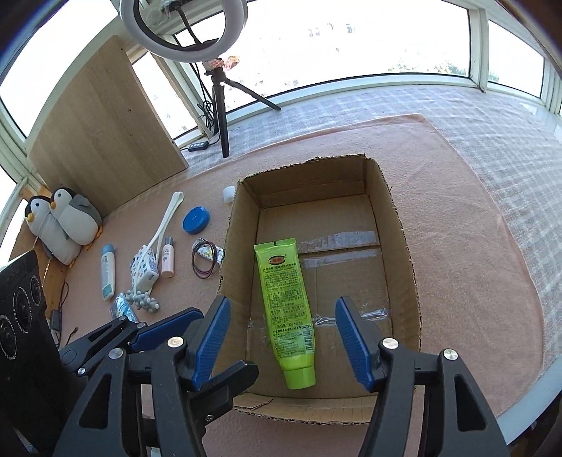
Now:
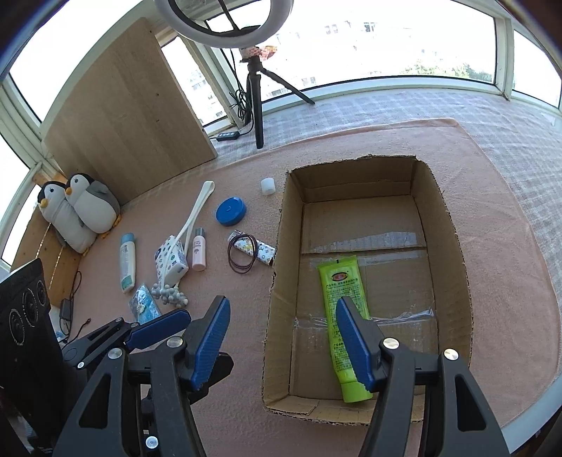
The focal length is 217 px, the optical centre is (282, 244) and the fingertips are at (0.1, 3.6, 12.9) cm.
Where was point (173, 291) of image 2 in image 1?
[144, 296]
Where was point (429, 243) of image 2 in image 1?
[382, 241]
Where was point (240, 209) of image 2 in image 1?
[204, 217]
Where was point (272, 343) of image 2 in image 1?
[228, 343]
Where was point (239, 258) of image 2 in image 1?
[201, 264]
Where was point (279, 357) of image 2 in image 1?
[231, 355]
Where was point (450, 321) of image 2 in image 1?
[401, 321]
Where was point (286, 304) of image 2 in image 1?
[238, 306]
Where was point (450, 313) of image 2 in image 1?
[401, 312]
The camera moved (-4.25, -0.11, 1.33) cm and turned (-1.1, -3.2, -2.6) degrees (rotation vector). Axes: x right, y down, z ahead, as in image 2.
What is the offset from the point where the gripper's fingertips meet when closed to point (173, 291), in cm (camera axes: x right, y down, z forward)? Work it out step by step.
In image 1: (144, 296)
Lens distortion: too large to triangulate
Estimated depth: about 26.0 cm
Right of the camera: about -14.5 cm
Down from the camera: about 6.3 cm
From the fingertips = (right, down, depth) - fingertips = (-14.5, 6.3, 26.0) - (0.1, 3.6, 12.9) = (-14.6, 2.7, 13.1) cm
Between the fingers? no
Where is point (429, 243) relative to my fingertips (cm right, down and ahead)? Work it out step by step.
In image 1: (382, 241)
Lens distortion: too large to triangulate
Estimated depth: about 20.7 cm
Right of the camera: about 16.8 cm
Down from the camera: about -0.1 cm
From the fingertips = (right, down, depth) - fingertips = (16.8, -0.1, 20.7) - (0.1, 3.6, 12.9) = (16.7, -3.7, 7.8) cm
Between the fingers? no
